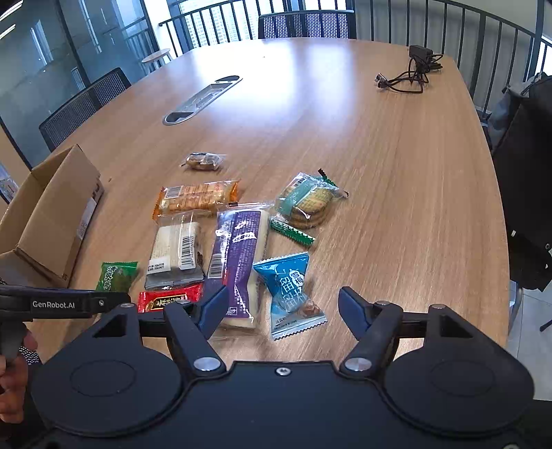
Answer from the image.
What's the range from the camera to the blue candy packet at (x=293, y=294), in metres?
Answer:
It's about 0.193 metres away.
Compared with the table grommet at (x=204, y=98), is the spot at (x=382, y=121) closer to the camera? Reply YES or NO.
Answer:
YES.
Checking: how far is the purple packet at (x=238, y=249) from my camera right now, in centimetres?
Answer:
About 22.4 centimetres from the camera.
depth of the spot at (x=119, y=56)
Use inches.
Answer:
Somewhere near 64.4 inches.
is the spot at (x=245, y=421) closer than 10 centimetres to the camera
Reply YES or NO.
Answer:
YES.
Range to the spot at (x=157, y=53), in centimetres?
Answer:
I'd estimate 173.4 centimetres.
